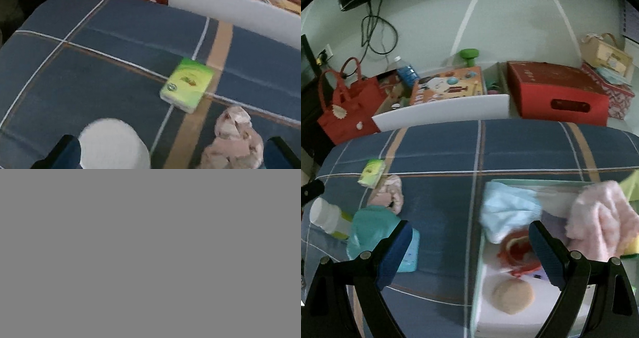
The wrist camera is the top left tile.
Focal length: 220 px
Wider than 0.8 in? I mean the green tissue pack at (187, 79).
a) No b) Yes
b) Yes
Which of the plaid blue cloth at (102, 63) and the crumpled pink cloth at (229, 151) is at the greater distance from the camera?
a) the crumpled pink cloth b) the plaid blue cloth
b) the plaid blue cloth
